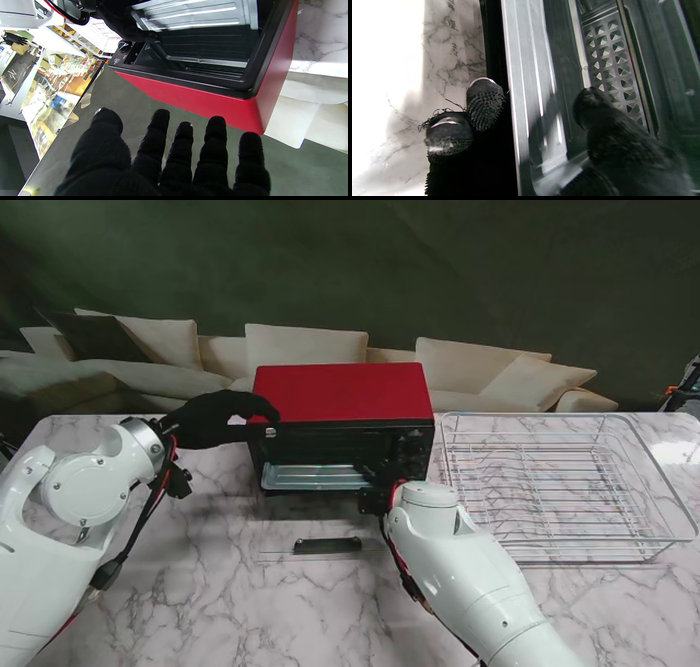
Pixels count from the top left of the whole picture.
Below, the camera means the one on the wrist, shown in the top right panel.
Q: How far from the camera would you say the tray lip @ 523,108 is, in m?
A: About 0.093 m.
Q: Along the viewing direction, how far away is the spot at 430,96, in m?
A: About 0.131 m.
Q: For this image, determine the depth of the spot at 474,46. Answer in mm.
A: About 182 mm.
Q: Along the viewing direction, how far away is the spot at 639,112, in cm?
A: About 22.5 cm.
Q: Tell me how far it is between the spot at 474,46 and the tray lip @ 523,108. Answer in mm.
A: About 128 mm.
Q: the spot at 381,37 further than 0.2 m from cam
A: No.
